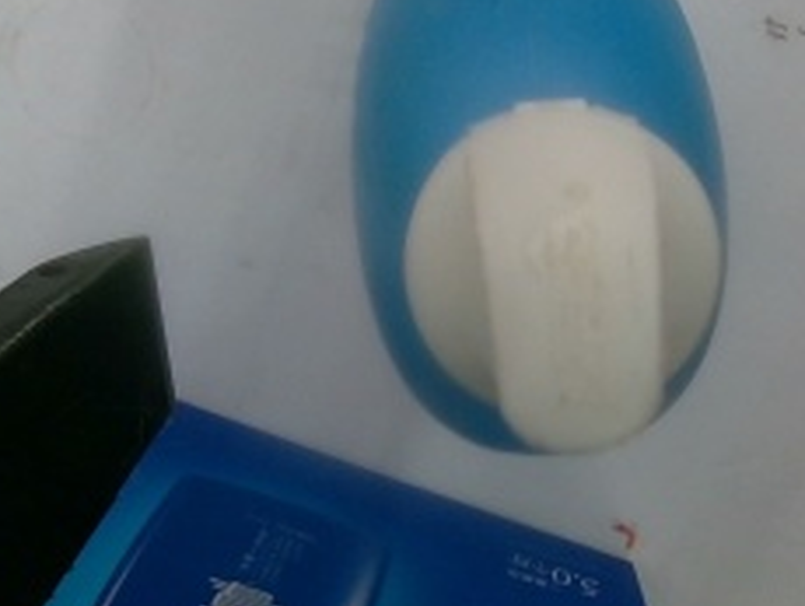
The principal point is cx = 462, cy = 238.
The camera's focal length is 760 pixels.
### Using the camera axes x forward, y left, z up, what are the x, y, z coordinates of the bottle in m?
(0.093, -0.006, 0.023)

